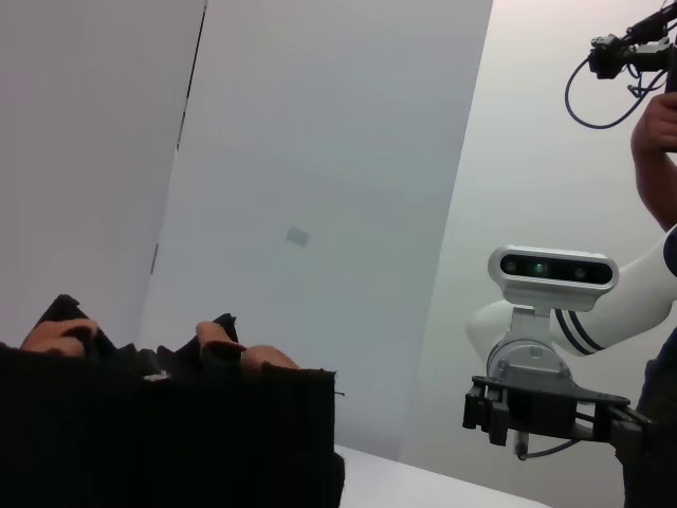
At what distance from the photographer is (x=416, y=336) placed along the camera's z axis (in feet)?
2.893

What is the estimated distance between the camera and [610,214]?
6.722 ft

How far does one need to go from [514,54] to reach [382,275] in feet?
4.865

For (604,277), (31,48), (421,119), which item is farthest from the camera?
(421,119)

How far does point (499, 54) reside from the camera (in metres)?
2.112

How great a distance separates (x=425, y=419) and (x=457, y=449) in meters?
0.126

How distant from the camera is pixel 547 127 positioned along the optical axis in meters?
2.085

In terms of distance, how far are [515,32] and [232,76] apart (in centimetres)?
144.7

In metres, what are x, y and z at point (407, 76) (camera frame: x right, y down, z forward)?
(0.107, -0.253, 0.907)

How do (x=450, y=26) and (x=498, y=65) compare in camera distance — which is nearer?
(x=450, y=26)

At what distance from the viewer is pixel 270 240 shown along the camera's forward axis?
923 mm

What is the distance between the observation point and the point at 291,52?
939mm

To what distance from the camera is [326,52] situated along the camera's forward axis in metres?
0.930

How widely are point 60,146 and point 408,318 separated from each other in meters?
0.483

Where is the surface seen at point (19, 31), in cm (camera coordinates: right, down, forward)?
(-29.2, -21.2, 61.0)

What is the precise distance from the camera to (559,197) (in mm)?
2076

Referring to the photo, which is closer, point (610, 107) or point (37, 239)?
point (37, 239)

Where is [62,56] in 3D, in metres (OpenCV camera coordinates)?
(-0.282, -0.210, 0.682)

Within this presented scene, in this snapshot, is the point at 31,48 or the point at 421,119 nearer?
the point at 31,48

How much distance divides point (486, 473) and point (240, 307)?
1.247 metres

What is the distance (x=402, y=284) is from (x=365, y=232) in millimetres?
89

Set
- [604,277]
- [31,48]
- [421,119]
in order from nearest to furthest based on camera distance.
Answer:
1. [604,277]
2. [31,48]
3. [421,119]

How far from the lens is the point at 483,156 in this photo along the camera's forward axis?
2108mm
